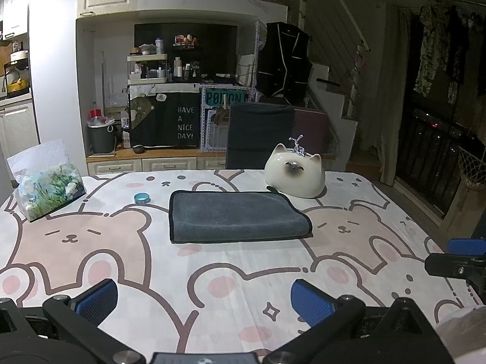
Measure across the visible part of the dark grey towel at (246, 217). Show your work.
Physical size ≈ 29.9 cm
Edge pixels: (168, 217), (306, 217)
Size in the image = 306 − 168 = 138 px
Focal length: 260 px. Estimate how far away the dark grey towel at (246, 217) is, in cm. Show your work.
Depth = focal length × physical size / size in the image = 260 × 29.9 / 138 = 56.3 cm
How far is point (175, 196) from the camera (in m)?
0.640
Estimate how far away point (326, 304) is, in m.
0.105
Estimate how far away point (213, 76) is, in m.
2.202
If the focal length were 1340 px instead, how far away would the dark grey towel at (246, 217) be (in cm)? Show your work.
Depth = focal length × physical size / size in the image = 1340 × 29.9 / 138 = 290.3 cm
